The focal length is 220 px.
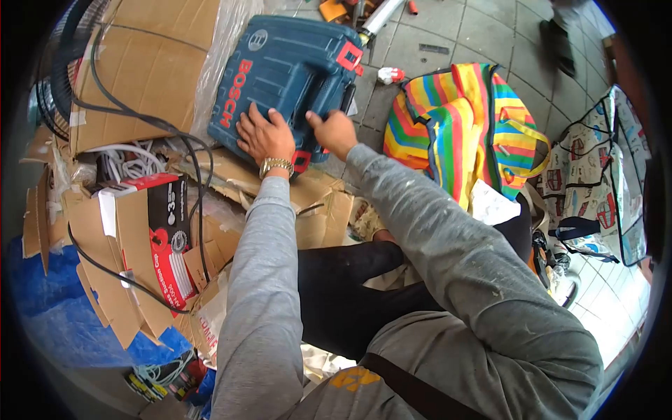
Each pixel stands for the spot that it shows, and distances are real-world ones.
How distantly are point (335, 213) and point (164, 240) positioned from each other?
1.609 feet

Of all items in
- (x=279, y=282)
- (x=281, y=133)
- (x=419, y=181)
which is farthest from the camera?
(x=281, y=133)

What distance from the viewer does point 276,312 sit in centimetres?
23.1

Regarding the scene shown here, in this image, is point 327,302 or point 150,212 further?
point 327,302

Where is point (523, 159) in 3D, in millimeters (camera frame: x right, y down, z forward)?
(512, -130, 397)

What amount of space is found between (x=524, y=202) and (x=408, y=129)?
41.3 cm

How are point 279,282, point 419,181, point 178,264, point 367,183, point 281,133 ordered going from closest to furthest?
point 279,282, point 419,181, point 367,183, point 281,133, point 178,264

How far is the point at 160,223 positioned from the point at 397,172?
48.7 cm

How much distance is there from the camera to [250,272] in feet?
0.836

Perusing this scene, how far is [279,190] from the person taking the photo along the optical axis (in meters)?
0.362

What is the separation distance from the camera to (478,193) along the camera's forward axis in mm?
426

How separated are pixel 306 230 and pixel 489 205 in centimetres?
46.6

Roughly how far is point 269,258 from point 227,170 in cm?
32.1

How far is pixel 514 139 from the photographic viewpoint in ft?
1.260

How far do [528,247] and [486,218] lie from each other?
0.599 ft

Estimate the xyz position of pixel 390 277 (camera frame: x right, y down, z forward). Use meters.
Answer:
(0.209, 0.255, 0.748)

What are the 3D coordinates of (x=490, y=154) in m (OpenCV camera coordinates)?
(0.406, -0.140, 0.433)

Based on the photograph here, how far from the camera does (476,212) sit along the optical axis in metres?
0.435

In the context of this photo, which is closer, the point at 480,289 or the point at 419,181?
the point at 480,289

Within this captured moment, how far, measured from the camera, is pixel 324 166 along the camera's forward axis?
0.737 m

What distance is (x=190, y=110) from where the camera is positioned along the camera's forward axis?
42.3 centimetres

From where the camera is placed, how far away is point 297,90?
0.432 meters

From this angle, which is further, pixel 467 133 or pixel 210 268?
pixel 210 268
